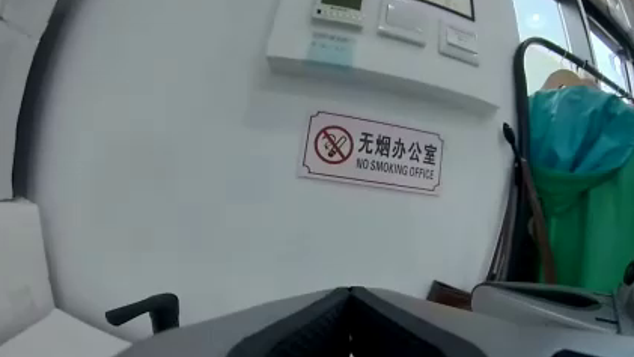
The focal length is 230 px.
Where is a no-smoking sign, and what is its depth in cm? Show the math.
Position in the image: (357, 151)
Edges: (306, 143), (440, 162)
Size in the image = √((440 − 306)² + (162 − 143)²) = 135 px
Real size ≈ 24.2 cm
Distance from the camera = focal length × real size ÷ size in the image = 230 × 24.2 ÷ 135 = 41.2 cm
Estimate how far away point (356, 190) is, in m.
0.378
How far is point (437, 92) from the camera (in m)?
0.372
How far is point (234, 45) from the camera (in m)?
0.353
